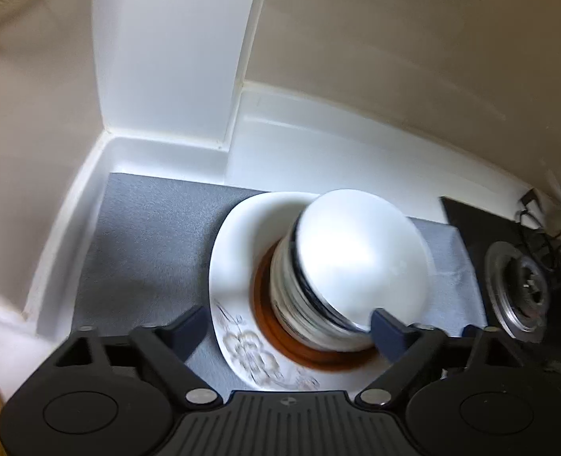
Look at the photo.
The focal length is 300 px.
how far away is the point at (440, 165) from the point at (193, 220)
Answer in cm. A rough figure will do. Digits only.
46
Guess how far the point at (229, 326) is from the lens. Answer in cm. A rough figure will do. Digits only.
24
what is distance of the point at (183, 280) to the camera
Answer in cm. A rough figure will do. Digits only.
28
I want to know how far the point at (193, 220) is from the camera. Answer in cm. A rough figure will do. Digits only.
32
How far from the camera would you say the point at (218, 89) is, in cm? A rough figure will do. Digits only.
28
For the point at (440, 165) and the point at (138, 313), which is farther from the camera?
point at (440, 165)
